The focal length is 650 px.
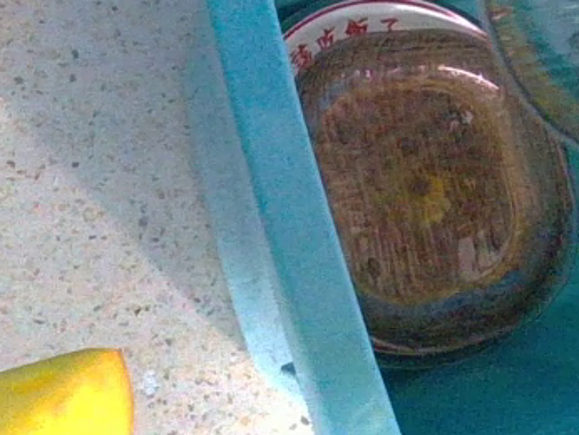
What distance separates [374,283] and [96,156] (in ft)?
0.449

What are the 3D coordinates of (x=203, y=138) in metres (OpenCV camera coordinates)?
(-0.040, -0.038, 0.314)

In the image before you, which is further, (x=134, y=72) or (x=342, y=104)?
(x=134, y=72)

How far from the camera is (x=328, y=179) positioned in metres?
0.283

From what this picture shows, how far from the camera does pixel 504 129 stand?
0.312 meters

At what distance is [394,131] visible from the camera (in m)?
0.300

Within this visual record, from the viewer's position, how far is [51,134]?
299 millimetres

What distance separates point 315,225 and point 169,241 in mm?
182

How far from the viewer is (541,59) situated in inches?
7.08

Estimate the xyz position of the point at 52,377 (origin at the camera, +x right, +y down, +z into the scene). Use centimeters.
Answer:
(-2.9, 2.0, 8.7)

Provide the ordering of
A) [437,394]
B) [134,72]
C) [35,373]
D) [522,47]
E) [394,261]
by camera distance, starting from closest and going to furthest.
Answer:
[35,373] < [522,47] < [437,394] < [394,261] < [134,72]

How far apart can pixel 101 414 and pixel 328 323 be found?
5.3cm

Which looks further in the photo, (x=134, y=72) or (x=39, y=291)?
(x=134, y=72)

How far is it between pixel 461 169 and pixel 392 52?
65 mm

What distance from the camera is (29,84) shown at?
0.299 m

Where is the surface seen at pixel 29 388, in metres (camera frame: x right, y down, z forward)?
(-0.031, 0.020, 0.084)

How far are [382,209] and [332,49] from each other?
0.249 ft

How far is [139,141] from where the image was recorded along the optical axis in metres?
0.309

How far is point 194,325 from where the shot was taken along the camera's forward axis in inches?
12.01

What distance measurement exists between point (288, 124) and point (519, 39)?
85mm

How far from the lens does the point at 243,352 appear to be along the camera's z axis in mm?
309

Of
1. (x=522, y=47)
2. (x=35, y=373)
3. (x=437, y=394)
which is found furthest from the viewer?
(x=437, y=394)

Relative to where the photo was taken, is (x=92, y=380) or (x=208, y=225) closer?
(x=92, y=380)
